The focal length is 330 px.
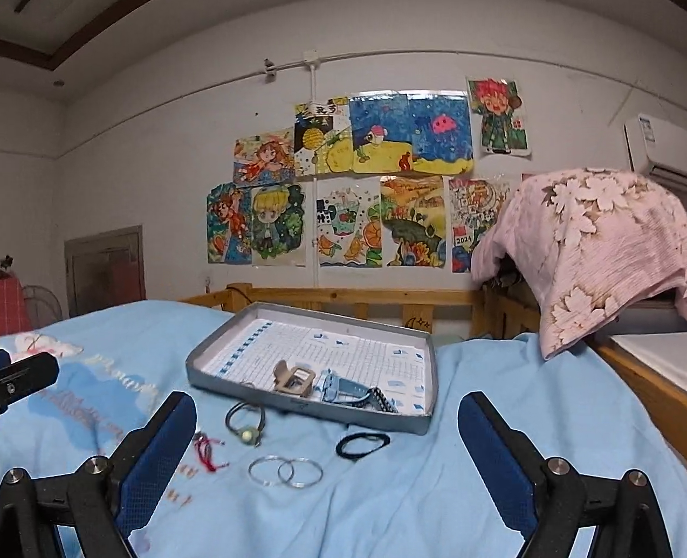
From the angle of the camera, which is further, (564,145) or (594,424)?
(564,145)

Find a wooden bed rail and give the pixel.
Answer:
(354,297)

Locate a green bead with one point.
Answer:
(248, 435)

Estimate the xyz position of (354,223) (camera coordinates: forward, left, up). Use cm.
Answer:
(133.1, -4.5, 22.4)

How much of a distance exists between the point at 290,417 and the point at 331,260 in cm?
100.4

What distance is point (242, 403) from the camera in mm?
404

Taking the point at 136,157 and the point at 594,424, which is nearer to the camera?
the point at 594,424

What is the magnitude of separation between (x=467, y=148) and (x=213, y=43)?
4.795 feet

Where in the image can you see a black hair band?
(361,445)

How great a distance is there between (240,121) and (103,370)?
53.64 inches

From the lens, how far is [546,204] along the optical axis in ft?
1.88

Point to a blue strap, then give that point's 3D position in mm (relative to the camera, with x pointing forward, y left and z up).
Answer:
(341,387), at (426, 2, -144)

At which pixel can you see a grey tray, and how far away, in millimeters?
[208,376], 409 millimeters

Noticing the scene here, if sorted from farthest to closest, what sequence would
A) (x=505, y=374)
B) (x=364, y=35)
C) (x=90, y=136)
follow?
(x=90, y=136), (x=364, y=35), (x=505, y=374)

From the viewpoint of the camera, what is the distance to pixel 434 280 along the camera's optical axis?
128.0cm

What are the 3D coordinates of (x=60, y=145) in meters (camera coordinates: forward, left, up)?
(1.783, 2.243, 1.150)

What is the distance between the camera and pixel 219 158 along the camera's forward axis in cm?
144.6

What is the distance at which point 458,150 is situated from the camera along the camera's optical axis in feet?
3.98

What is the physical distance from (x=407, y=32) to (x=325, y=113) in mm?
581

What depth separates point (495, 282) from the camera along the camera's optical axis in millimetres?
1019

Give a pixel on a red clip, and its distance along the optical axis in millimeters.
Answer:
(208, 450), 305 millimeters

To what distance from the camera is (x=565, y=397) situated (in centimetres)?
30.2

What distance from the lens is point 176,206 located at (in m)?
1.52
